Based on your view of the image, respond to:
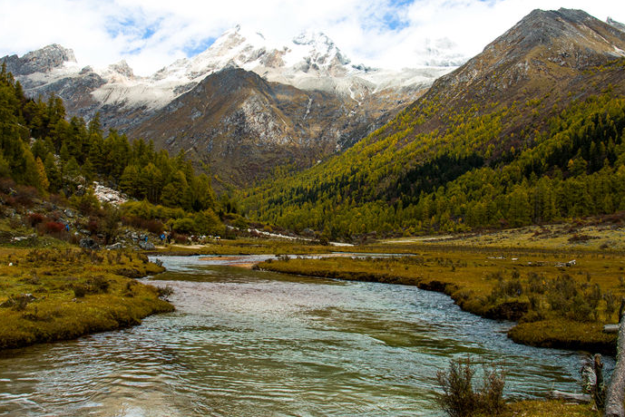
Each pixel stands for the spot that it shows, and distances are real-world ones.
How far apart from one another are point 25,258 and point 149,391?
2870 centimetres

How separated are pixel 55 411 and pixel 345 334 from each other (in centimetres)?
1521

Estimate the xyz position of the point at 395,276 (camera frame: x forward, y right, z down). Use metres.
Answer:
(52.64, 10.16, 8.41)

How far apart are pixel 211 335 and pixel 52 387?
9.27 m

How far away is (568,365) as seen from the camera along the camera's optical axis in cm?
1891

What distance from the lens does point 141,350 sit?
18961 mm

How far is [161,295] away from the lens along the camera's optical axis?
111 ft

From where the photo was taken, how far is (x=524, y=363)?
62.9ft

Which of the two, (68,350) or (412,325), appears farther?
(412,325)

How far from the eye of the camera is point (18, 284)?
26229 mm

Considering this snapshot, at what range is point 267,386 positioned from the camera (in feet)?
49.8

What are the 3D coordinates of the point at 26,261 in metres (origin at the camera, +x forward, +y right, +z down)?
(34.46, -23.86, 4.41)

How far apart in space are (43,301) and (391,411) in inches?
785

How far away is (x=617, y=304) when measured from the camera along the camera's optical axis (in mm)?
28289

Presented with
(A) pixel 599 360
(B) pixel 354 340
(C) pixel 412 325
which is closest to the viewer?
(A) pixel 599 360

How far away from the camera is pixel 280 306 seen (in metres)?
32.5

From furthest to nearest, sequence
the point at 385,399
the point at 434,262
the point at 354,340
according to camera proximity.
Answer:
1. the point at 434,262
2. the point at 354,340
3. the point at 385,399

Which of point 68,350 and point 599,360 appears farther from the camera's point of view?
point 68,350

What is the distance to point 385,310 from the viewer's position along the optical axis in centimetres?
3238

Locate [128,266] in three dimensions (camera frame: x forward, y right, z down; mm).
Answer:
(45609, -20187, 6377)

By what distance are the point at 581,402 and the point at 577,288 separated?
75.7 ft

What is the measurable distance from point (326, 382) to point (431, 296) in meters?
26.7

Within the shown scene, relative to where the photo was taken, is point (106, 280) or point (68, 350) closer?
point (68, 350)
